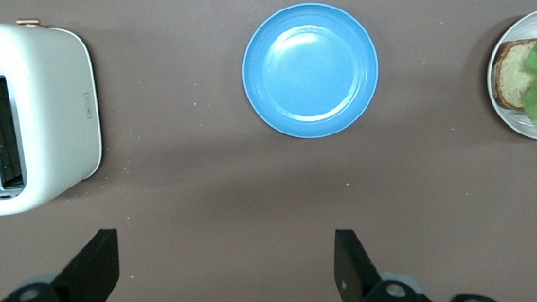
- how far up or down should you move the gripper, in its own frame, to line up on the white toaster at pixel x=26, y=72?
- The gripper's vertical error to the white toaster at pixel x=26, y=72, expressed in its own frame, is 6.9 cm up.
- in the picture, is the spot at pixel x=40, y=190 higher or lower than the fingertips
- The spot at pixel x=40, y=190 is higher in the picture.
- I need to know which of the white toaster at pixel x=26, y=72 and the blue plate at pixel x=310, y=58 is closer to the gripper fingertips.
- Of the white toaster and the blue plate, the manipulator's fingertips sit nearer to the white toaster.
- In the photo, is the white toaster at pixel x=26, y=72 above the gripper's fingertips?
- Yes.
